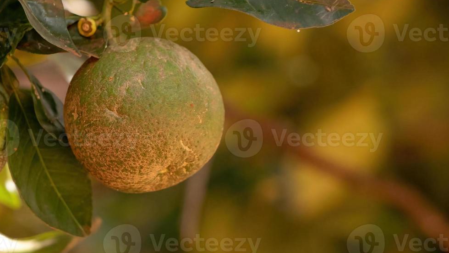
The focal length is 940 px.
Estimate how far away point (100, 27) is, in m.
0.43
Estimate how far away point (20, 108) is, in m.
0.43
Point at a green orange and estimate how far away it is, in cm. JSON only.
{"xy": [144, 115], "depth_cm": 39.2}
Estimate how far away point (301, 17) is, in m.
0.40
